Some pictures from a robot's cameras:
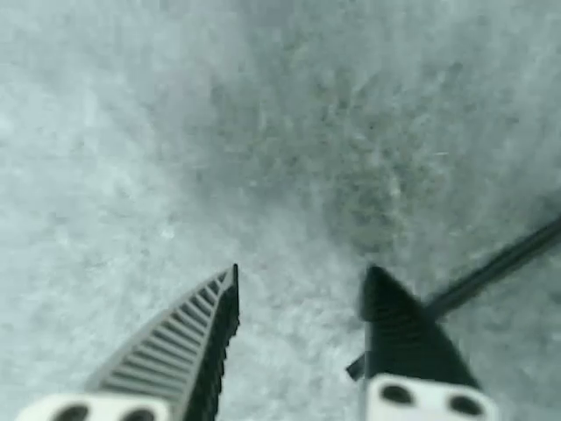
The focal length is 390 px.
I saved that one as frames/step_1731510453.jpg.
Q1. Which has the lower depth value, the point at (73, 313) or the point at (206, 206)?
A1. point at (206, 206)

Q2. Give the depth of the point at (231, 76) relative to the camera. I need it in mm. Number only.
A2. 137

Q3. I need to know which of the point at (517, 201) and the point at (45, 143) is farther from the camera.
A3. point at (45, 143)

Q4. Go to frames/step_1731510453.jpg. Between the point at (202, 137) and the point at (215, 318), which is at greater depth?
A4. point at (202, 137)

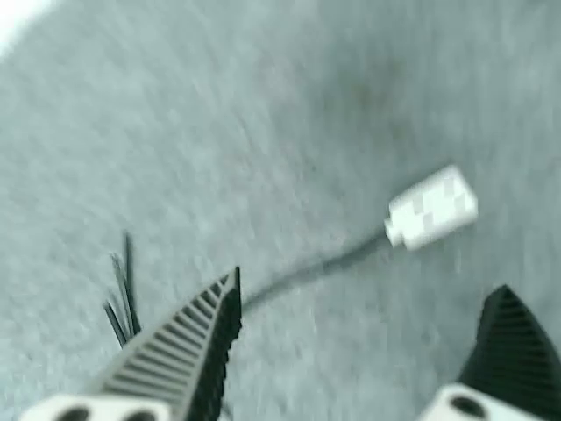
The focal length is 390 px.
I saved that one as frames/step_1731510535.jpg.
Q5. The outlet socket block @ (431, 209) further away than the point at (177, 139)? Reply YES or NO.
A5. NO

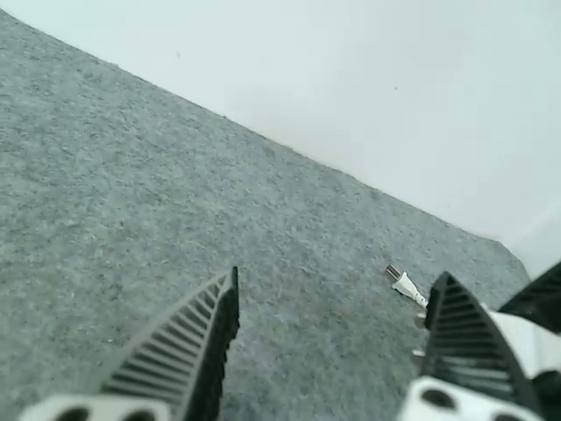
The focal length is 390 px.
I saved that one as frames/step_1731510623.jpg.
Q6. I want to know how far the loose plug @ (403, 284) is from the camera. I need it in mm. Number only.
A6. 412

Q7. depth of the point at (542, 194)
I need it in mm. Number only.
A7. 637

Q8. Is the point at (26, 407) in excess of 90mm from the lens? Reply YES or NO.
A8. YES

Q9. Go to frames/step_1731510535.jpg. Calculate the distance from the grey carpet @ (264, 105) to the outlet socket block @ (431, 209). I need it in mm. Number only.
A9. 147

